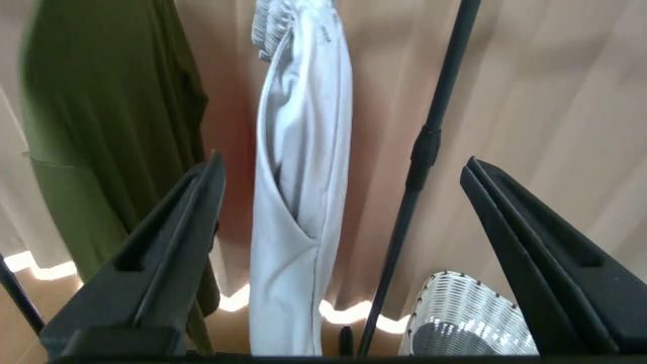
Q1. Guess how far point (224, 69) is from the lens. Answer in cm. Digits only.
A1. 63.6

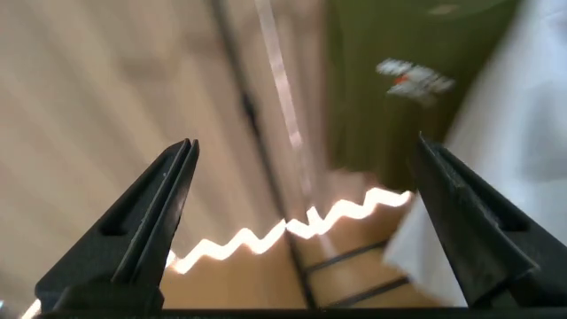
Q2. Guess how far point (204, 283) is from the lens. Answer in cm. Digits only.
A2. 115.0

